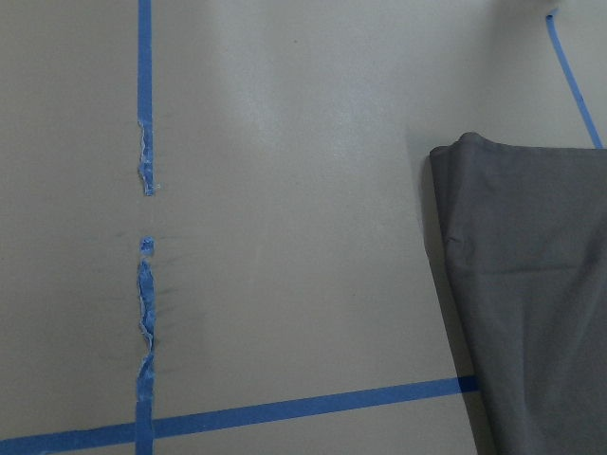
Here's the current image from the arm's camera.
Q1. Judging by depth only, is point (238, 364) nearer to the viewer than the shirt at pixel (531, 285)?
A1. Yes.

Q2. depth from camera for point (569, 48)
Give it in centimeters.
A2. 45.0 cm.

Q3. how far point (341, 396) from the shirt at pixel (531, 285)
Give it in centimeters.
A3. 17.0 cm.

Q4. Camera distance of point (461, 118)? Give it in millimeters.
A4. 384 mm.

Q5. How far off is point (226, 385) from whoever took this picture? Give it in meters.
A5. 0.263 m.

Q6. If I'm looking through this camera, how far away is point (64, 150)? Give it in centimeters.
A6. 29.4 cm.

